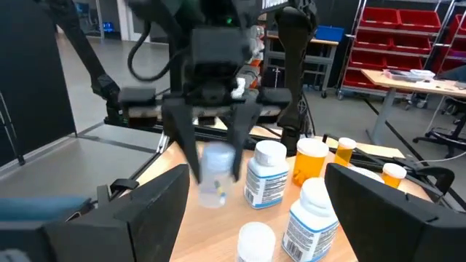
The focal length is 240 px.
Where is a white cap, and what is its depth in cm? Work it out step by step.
Location: (256, 239)
Endpoints: (238, 241), (274, 241)
Span in pixels = 274 - 238 = 36 px
Physical span ≈ 3.1 cm
Distance from the camera = focal length * physical span / span in pixels = 240 * 3.1 / 36 = 20.7 cm
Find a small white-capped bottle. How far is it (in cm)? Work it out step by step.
Location: (217, 159)
Endpoints: (213, 208), (218, 142)
Span in pixels = sqrt((218 - 213)^2 + (208 - 142)^2) = 66 px
Physical span ≈ 6.5 cm
Distance from the camera = focal length * physical span / span in pixels = 240 * 6.5 / 66 = 23.6 cm
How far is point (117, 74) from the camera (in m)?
3.80
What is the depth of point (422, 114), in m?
3.74
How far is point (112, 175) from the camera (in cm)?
185.0
